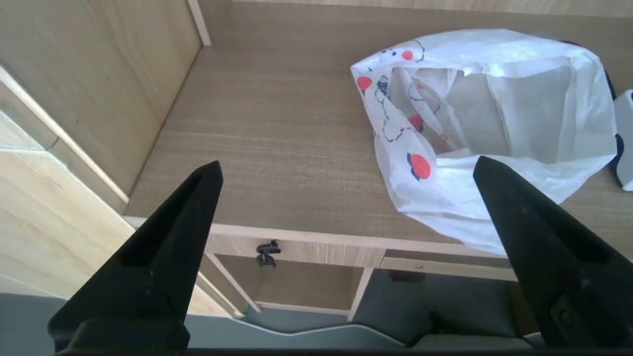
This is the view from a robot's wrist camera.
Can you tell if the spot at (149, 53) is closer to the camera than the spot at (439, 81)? yes
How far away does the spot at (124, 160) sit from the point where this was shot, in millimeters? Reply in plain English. Estimated at 385 mm.
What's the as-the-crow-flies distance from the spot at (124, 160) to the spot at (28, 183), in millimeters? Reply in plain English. Around 92 mm.
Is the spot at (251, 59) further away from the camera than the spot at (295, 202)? yes
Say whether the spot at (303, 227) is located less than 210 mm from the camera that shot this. no
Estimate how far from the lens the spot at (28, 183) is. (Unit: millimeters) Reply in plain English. About 348 mm from the camera.
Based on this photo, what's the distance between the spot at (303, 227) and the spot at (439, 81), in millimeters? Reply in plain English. Just about 303 mm.
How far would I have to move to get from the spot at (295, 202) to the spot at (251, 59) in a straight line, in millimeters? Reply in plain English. About 281 mm, straight-line.
